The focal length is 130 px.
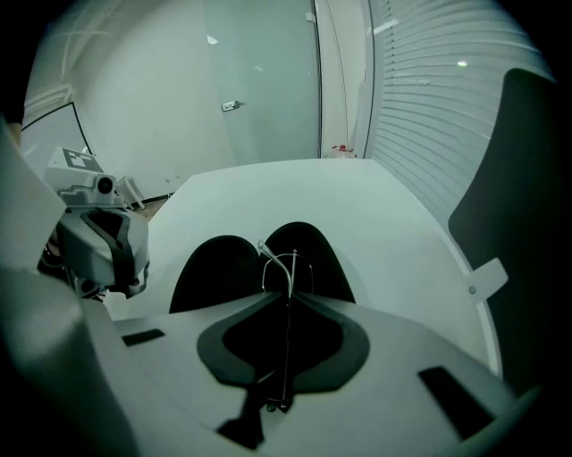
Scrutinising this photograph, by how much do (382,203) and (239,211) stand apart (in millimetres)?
244

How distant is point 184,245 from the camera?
0.179 metres

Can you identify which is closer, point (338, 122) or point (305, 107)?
point (305, 107)

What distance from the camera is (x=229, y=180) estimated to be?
31.1cm

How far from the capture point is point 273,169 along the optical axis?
328mm

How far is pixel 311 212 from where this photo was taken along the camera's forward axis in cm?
20.0

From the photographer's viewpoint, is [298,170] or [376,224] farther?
[298,170]

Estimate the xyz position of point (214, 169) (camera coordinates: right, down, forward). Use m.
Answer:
(-0.833, -0.699, 1.396)

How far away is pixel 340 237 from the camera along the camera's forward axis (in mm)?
163

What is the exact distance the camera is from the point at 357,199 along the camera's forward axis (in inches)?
8.37

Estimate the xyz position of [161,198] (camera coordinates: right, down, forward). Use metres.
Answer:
(-2.020, -0.492, 1.713)

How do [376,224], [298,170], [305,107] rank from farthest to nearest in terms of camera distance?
[305,107]
[298,170]
[376,224]

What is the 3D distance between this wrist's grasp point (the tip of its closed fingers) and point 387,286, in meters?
0.113

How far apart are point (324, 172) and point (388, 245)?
212mm

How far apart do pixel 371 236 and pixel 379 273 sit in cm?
5.3

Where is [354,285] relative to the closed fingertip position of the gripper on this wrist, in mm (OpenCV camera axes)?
(77, 4, 15)

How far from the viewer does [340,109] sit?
0.955m

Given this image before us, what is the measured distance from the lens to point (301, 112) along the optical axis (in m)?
0.914

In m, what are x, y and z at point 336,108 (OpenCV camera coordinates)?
(0.470, -1.108, 0.949)

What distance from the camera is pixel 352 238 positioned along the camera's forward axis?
0.526 ft

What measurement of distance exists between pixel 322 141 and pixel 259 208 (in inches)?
46.66

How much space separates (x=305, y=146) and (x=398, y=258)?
1277mm

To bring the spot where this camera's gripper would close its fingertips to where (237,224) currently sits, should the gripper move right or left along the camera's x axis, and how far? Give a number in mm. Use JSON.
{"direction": "left", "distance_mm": 66}

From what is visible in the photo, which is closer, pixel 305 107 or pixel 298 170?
pixel 298 170

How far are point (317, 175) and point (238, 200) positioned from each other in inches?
7.00

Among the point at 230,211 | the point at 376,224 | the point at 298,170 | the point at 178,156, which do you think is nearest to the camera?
the point at 376,224
